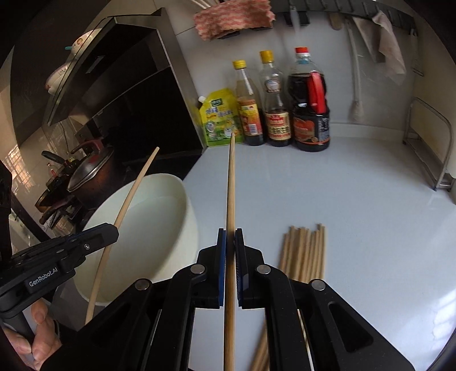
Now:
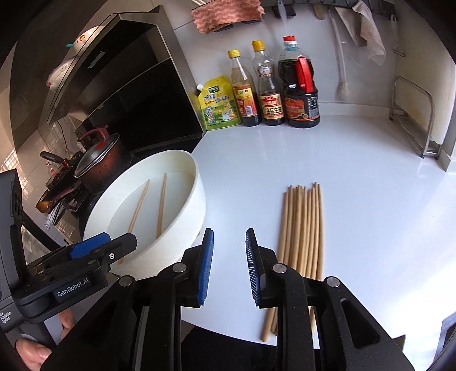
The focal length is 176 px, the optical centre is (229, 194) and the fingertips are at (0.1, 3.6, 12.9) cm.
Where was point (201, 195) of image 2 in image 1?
[193, 225]
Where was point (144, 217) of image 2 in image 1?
[134, 242]
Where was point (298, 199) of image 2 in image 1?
[299, 243]
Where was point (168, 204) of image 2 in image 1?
[158, 233]
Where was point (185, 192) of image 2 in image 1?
[176, 221]
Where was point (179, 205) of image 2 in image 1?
[169, 235]
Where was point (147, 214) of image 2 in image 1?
[139, 239]
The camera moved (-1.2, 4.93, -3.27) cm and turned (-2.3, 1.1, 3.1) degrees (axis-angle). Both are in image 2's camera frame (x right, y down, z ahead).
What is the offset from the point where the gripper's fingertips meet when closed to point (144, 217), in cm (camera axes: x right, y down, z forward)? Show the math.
In image 1: (134, 242)
Lens distortion: too large to triangulate
Estimated depth: about 33.0 cm
Right of the camera: about -17.5 cm
Down from the camera: about 4.6 cm
Offset = (right, down, depth) - fingertips = (-17.5, 4.6, 33.0) - (0.1, 3.6, 12.9) = (-17.6, 1.0, 20.1) cm
If I closed now, would that point be between the fingertips? no
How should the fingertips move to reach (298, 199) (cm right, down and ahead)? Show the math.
In image 1: (299, 243)
Lens distortion: too large to triangulate
Estimated depth: about 27.3 cm
Right of the camera: about 11.4 cm
Down from the camera: about 0.7 cm
Offset = (right, down, depth) - fingertips = (11.4, 0.7, 27.3) - (0.1, 3.6, 12.9) = (11.3, -2.9, 14.4) cm
If I closed now, would that point be between the fingertips? no
